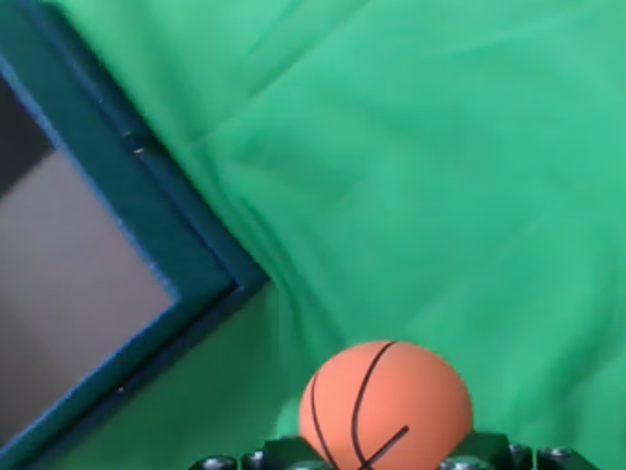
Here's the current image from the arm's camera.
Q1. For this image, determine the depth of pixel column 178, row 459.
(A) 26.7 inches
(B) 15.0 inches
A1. B

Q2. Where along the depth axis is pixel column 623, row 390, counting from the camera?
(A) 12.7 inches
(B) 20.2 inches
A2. A

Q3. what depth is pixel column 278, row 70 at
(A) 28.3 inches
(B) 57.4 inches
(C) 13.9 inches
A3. C

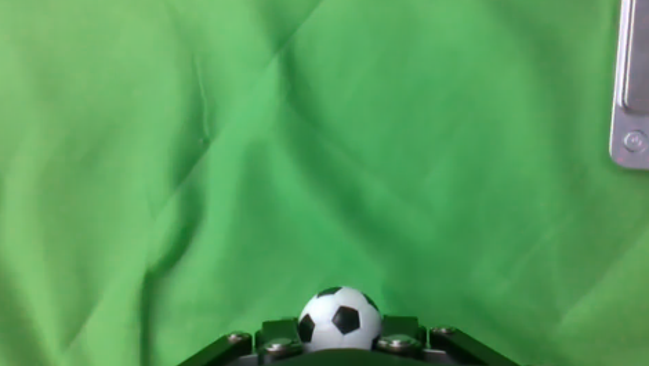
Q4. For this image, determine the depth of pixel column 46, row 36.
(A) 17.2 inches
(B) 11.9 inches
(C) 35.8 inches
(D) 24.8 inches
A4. B

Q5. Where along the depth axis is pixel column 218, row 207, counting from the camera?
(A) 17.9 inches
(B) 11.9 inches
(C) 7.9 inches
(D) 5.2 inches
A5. B

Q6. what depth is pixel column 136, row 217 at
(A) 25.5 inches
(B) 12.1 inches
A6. B

